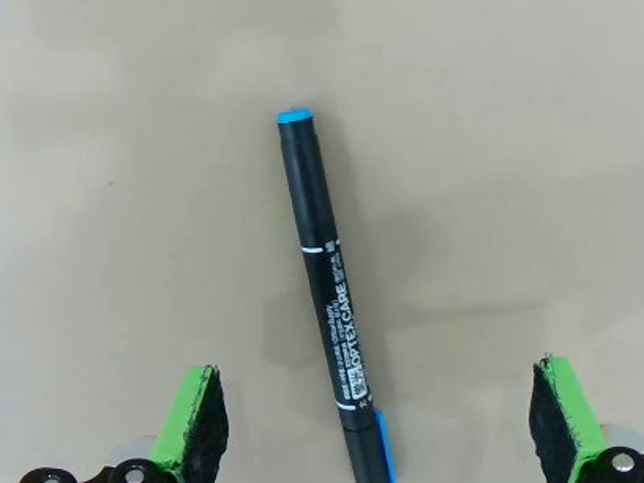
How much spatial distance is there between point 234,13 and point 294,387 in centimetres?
11.0

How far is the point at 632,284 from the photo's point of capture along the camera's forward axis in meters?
0.163

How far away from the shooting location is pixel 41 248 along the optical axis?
156 mm

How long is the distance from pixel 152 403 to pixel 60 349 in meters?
0.034

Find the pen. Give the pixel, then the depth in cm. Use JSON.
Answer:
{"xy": [332, 310], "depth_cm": 15.2}

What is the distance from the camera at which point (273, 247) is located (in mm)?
156

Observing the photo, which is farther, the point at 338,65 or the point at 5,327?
the point at 5,327

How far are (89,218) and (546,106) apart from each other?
13.0cm

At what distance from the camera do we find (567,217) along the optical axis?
0.154 metres

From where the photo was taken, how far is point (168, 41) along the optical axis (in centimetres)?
13.6

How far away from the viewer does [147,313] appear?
164 millimetres

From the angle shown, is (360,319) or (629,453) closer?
(629,453)

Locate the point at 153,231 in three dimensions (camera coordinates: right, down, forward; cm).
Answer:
(-4.7, -0.3, 15.4)

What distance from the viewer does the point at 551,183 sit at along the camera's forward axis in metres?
0.151

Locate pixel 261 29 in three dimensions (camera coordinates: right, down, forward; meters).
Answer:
(-0.016, -0.053, 0.135)

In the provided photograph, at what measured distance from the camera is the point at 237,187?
0.492 ft

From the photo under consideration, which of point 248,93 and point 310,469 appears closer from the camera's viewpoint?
point 248,93
